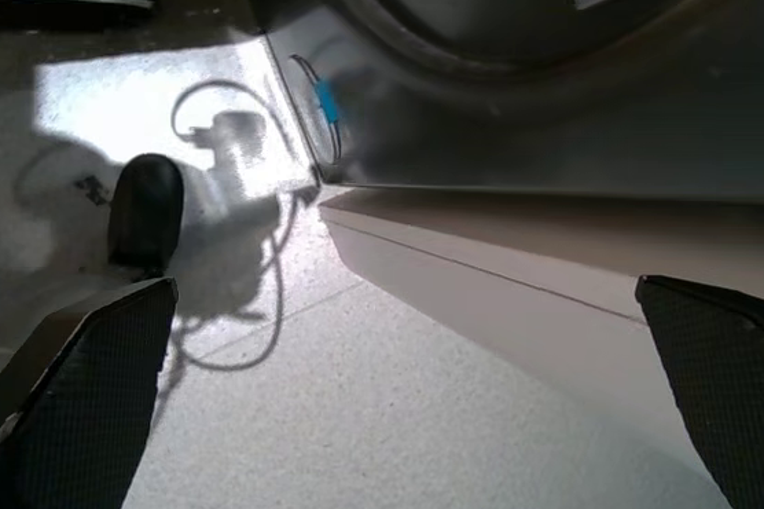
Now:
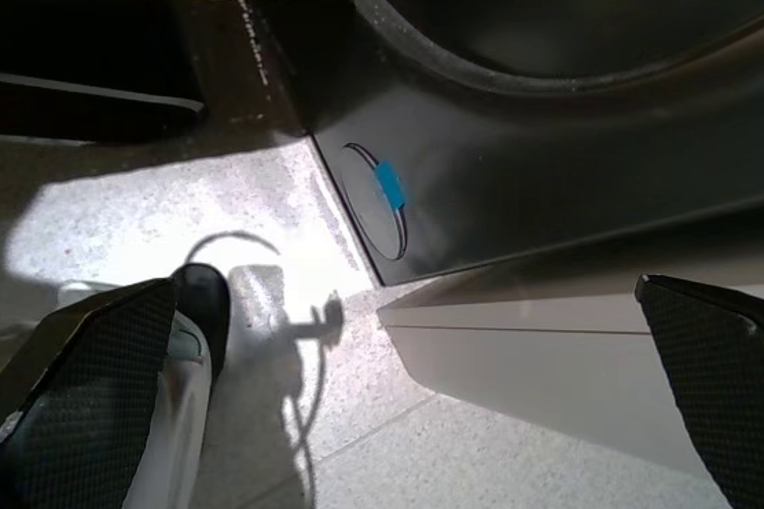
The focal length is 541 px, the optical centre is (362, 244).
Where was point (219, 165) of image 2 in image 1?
[175, 59]
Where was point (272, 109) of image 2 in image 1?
[229, 4]
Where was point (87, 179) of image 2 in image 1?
[46, 65]
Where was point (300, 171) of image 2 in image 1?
[254, 69]
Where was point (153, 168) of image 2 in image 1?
[110, 58]
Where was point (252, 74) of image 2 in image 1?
out of view
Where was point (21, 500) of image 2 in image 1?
on the gripper
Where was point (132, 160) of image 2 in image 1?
[90, 48]
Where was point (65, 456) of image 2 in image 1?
on the gripper
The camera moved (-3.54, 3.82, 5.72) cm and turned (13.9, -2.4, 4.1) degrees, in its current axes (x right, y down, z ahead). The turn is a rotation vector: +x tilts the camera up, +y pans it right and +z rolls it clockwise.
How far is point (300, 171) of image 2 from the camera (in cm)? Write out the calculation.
In image 1: (254, 69)
Lens distortion: small
Without the rotation = (254, 69) rotated by (-13.9, 2.4, -4.1) degrees = (275, 213)
Parallax in y = 213 - 171 = 42 px
Pixels from centre = 213 - 244 = -31 px
Depth = (focal length · move down - pixels from centre · move ahead) / parallax = (541 · 3.82 - (-31) · 5.72) / 42 = (2066.62 - (-177.32)) / 42 = 2243.94 / 42 = 53.4 cm
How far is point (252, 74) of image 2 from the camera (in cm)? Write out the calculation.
In image 1: out of view, so can't triangulate
Estimated depth ≈ 55.0 cm
